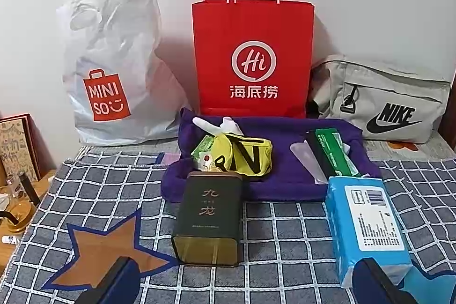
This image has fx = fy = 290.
In camera directions, the red paper bag @ column 253, row 57 must be moved to the yellow pouch @ column 246, row 156 by 1.4 cm left, 19.5 cm down and 3.5 cm back.
Toward the red paper bag @ column 253, row 57, the grey Nike bag @ column 382, row 104 must move in the image in this vertical direction: up.
The depth of the dark tea tin @ column 207, row 217 relative to the grey Nike bag @ column 382, row 104, from the camera's perspective: closer.
from the camera's view, the grey Nike bag @ column 382, row 104 is, relative to the red paper bag @ column 253, row 57, on the right.
For the yellow pouch to get to the white Miniso bag @ column 110, row 67, it must be dragged across the image to the left.
The direction the green pack must move sideways to be horizontally centred in the image is left.
